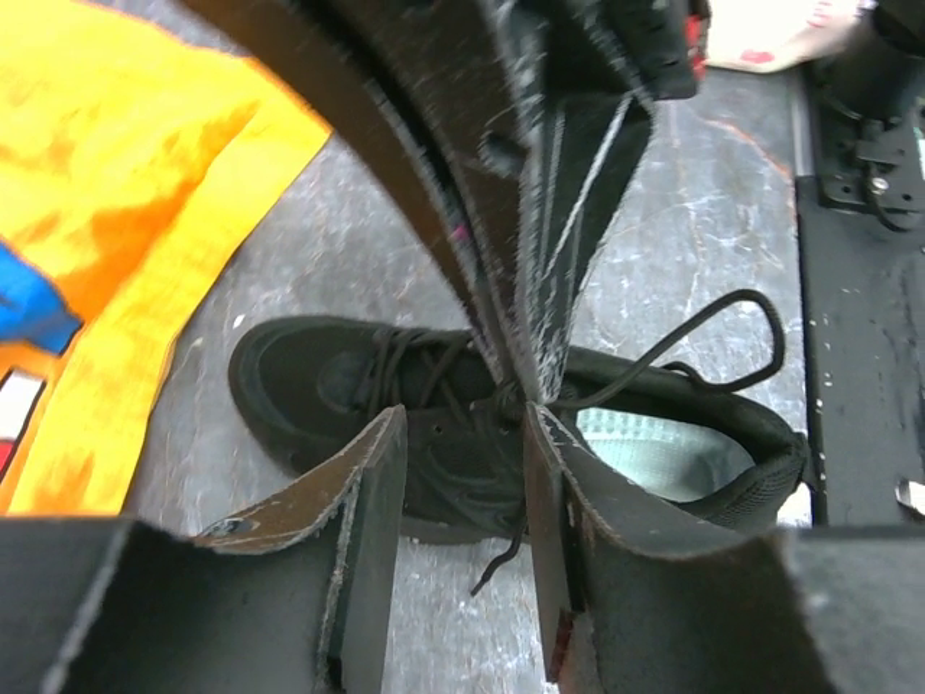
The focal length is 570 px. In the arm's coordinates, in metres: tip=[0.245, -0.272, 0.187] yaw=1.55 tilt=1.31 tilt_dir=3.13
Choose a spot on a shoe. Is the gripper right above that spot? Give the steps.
Shoe: at (310, 376)
Going straight down, the gripper lands at: (480, 493)
Gap right in the image ≈ -0.080 m
Gap up in the image ≈ 0.055 m
Image right, in the arm's axes = (cos(yaw), sin(yaw)) = (cos(1.55), sin(1.55)) = (0.021, 1.000)
Image up, in the arm's axes = (-sin(yaw), cos(yaw)) = (-1.000, 0.021)
Move = gap right × image right + gap up × image up = -0.080 × (0.021, 1.000) + 0.055 × (-1.000, 0.021) = (-0.057, -0.079) m
New position = tip + move = (0.245, -0.272) + (-0.057, -0.079) = (0.188, -0.351) m
Length of the move = √((-0.057)² + (-0.079)²) = 0.097 m
Lined up (within 0.02 m)? 0.097 ≥ 0.02, so no
